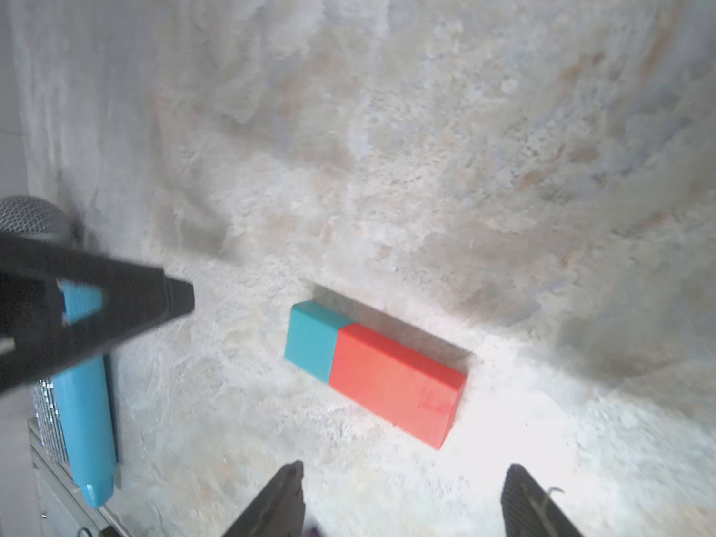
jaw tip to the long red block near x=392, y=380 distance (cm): 5.0
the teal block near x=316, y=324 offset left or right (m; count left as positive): 0.043
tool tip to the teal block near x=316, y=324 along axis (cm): 7.2
